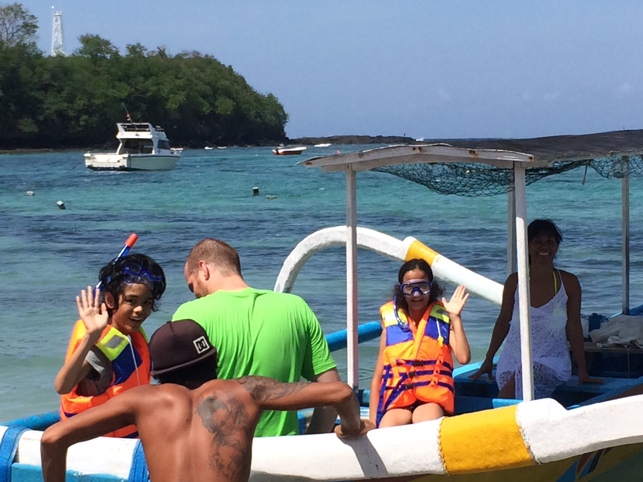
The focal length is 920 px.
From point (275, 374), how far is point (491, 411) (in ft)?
2.88

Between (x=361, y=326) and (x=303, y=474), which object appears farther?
(x=361, y=326)

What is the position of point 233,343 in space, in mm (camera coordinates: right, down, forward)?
(-350, 409, 3689)

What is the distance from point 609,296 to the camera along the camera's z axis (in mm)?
12812

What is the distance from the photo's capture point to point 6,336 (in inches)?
434

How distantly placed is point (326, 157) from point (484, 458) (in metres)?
1.71

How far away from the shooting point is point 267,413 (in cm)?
398

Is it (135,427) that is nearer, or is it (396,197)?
(135,427)

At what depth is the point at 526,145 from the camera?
4707 mm

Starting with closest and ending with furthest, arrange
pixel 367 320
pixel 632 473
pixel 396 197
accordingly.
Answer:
pixel 632 473
pixel 367 320
pixel 396 197

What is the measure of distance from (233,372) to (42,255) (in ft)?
53.2

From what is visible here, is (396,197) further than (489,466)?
Yes

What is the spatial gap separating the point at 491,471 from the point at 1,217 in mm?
27053

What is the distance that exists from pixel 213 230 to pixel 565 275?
21477 mm

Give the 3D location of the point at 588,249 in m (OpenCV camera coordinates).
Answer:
(5.25, 0.16, 18.16)

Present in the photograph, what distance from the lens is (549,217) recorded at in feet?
84.9

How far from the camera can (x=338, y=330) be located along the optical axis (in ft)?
36.1

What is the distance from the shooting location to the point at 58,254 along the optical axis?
62.4 ft

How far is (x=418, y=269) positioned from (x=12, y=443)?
6.77ft

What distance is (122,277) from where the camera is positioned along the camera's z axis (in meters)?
4.21

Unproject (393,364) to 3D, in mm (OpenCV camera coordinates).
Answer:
(357, 611, 4562)

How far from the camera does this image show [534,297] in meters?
5.06

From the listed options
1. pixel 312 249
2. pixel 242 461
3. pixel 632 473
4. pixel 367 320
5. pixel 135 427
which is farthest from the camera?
pixel 367 320
